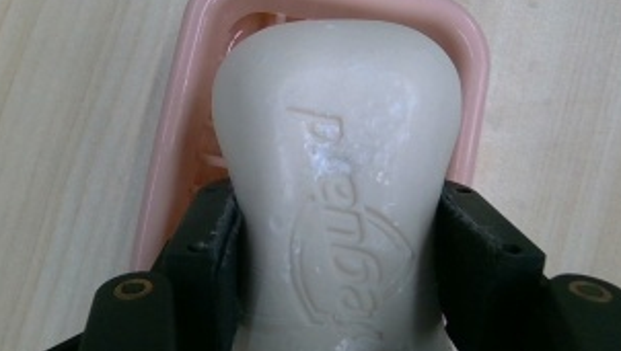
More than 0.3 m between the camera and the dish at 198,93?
No.
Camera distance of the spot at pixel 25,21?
Roughly 14.8 cm.
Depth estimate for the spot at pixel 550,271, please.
Roughly 15.4 cm.
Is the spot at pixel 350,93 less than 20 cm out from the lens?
Yes.
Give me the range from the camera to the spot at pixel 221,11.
Roughly 12.2 cm.
